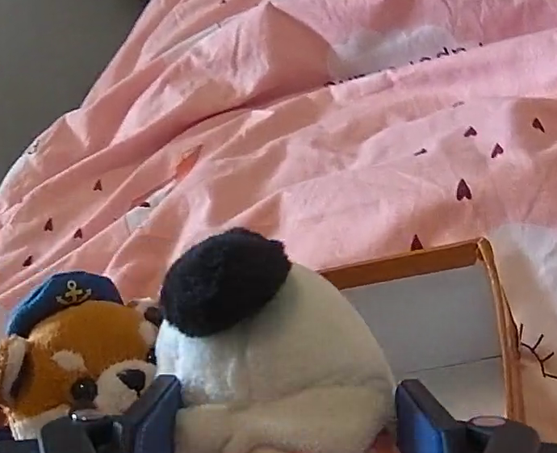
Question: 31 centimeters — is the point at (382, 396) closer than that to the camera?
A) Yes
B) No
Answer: A) Yes

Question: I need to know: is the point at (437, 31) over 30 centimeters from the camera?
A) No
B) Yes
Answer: B) Yes

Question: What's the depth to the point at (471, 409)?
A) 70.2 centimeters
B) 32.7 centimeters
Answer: B) 32.7 centimeters

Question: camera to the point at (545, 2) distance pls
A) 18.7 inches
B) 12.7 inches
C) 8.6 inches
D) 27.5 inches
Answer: A) 18.7 inches

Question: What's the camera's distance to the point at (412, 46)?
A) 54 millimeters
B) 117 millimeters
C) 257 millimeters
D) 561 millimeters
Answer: D) 561 millimeters

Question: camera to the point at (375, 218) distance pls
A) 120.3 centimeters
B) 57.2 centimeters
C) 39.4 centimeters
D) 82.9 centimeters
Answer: C) 39.4 centimeters

